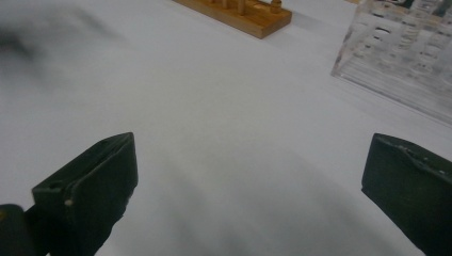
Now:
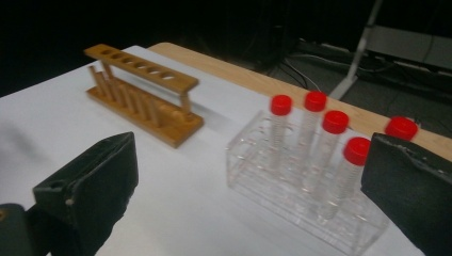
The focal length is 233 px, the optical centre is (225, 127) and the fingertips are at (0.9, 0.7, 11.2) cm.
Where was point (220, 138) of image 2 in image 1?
[314, 35]
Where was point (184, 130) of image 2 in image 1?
[273, 20]
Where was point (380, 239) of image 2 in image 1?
out of view
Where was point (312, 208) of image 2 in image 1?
[443, 102]
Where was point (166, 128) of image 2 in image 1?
[251, 16]
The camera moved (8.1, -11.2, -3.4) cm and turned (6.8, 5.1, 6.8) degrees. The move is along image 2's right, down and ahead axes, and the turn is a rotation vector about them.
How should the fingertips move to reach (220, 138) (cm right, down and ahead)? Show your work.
Same point in image 1: (314, 35)
Lens distortion: small
Without the rotation = (314, 35) rotated by (-6.8, -5.1, -6.8) degrees = (279, 60)
Disparity in y = 60 - 138 = -78 px
Pixels from centre = 60 - 127 = -67 px
Depth = (focal length * move down - pixels from centre * move ahead) / disparity = (233 * (-11.2) - (-67) * (-3.4)) / (-78) = (-2609.6 - 227.8) / (-78) = -2837.4 / (-78) = 36.4 cm
Right of the camera ~ -0.9 cm
Down from the camera ~ 1.6 cm
From the fingertips = (right, down, depth) - fingertips = (-0.9, 1.6, 36.4) - (0.9, 0.7, 11.2) = (-1.8, 0.9, 25.2) cm
Between the fingers? no
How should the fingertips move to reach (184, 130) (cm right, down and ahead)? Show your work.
Same point in image 1: (273, 20)
Lens distortion: small
Without the rotation = (273, 20) rotated by (-6.8, -5.1, -6.8) degrees = (239, 49)
Disparity in y = 49 - 130 = -81 px
Pixels from centre = 49 - 127 = -78 px
Depth = (focal length * move down - pixels from centre * move ahead) / disparity = (233 * (-11.2) - (-78) * (-3.4)) / (-81) = (-2609.6 - 265.2) / (-81) = -2874.8 / (-81) = 35.5 cm
Right of the camera = (x - centre x) * depth / focal length = (184 - 225) * 35.5 / 233 = -6.2 cm
Down from the camera = (y - centre y) * depth / focal length = (130 - 127) * 35.5 / 233 = 0.5 cm
From the fingertips = (right, down, depth) - fingertips = (-6.2, 0.5, 35.5) - (0.9, 0.7, 11.2) = (-7.1, -0.2, 24.3) cm
Between the fingers? no
